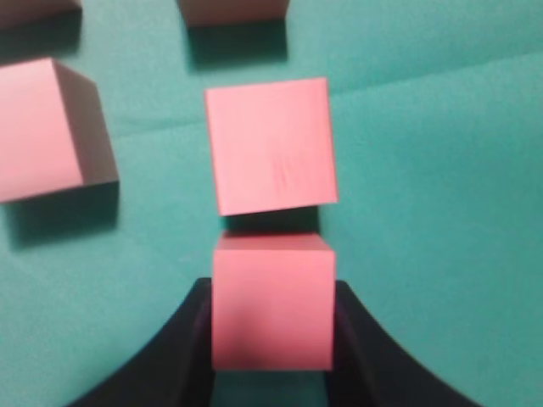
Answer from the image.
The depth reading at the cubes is one hundred millimetres.
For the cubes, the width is twenty-nine millimetres.
